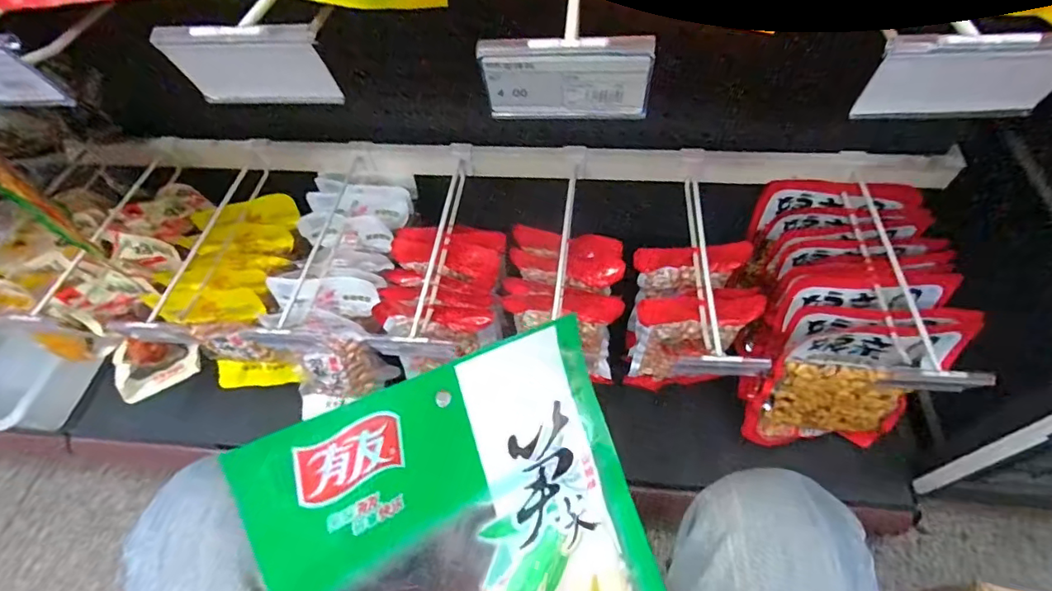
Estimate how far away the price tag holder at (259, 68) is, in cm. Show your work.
Endpoints: (150, 37), (343, 102)
Real span ≈ 10.2 cm
Span in the image = √((343 - 150)² + (102 - 37)²) = 204 px
Focal length ≈ 520 px
Distance = focal length · real span / span in the image = 520 · 10.2 / 204 = 26.0 cm
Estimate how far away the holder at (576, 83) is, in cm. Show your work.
Endpoints: (482, 78), (651, 78)
Real span ≈ 8.2 cm
Span in the image = 651 - 482 = 169 px
Distance = focal length · real span / span in the image = 520 · 8.2 / 169 = 25.2 cm
